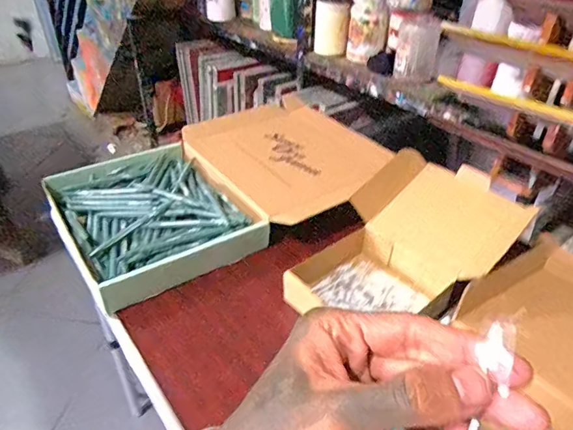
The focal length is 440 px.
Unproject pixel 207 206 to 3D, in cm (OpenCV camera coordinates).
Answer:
(-12.4, -1.4, 69.4)

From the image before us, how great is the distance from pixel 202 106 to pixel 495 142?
3.405 ft

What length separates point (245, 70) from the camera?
138.6cm

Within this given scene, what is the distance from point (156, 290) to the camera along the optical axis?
0.599 m

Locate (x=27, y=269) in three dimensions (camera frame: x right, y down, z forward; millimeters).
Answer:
(-729, 153, 1245)

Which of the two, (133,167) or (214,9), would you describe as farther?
(214,9)

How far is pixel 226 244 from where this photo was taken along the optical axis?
63.3 centimetres

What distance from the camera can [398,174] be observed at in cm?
67.5

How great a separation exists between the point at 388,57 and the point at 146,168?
672 mm

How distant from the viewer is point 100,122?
2074 millimetres

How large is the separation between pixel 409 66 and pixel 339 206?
52.7 cm

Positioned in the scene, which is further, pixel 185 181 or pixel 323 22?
pixel 323 22

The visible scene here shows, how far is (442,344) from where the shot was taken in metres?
0.197

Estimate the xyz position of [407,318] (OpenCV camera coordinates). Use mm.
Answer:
(56, 48, 205)

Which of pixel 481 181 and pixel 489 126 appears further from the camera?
pixel 489 126

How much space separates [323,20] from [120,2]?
0.773 meters

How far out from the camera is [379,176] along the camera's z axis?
67.1 cm

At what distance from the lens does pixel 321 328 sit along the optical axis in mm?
211

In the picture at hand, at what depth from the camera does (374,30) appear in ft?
3.580

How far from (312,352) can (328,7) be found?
1.126 m

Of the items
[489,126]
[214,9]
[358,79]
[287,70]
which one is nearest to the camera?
[489,126]

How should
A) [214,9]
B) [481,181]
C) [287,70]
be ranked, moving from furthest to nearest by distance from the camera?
[214,9] > [287,70] > [481,181]

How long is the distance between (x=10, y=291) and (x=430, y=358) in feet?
4.526
